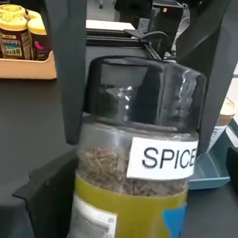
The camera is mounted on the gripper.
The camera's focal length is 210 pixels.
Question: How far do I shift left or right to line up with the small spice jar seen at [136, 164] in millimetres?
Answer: left 11 millimeters

